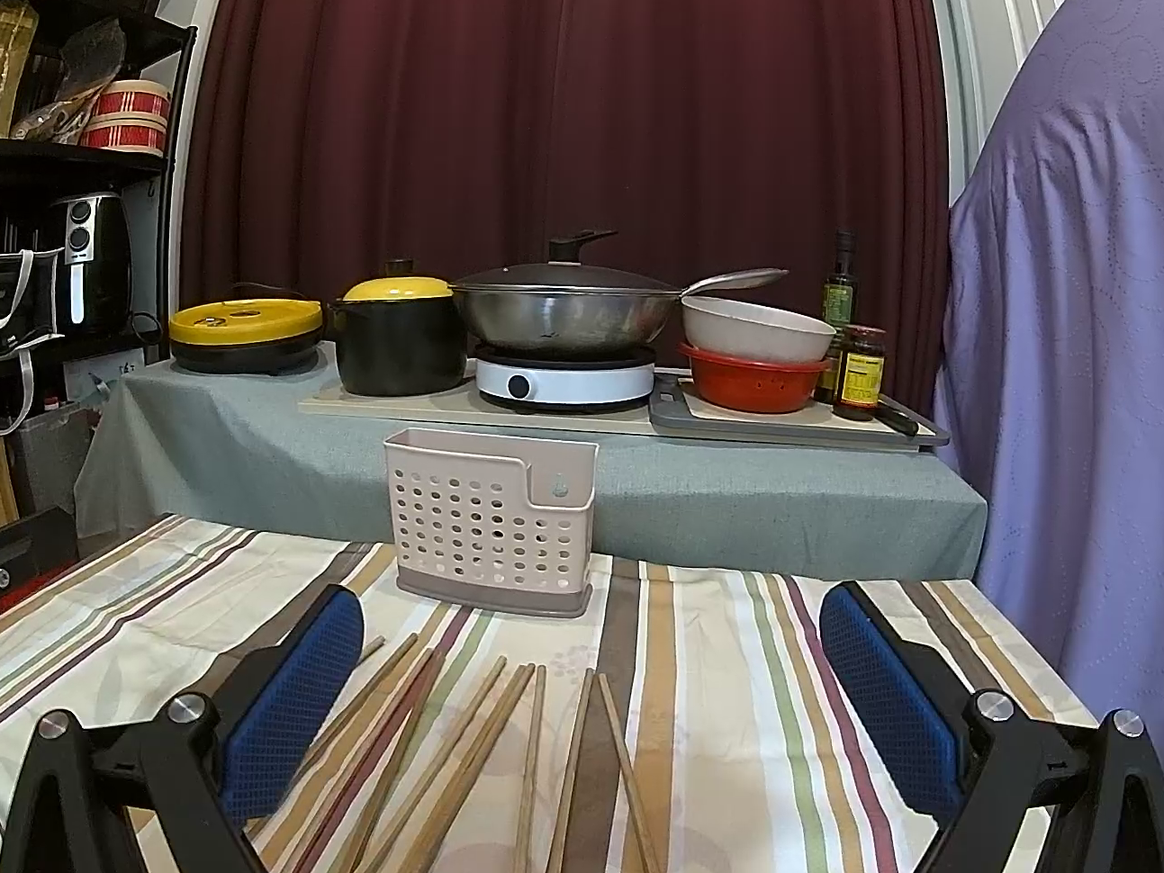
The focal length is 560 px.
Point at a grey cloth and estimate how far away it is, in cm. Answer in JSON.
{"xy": [194, 444], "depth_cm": 69.1}
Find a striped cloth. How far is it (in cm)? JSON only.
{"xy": [784, 834], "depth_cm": 24.1}
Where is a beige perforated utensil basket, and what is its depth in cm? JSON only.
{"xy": [490, 513], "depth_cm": 45.4}
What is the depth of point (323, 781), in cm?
25.9
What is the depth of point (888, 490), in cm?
58.1
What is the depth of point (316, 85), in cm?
98.9
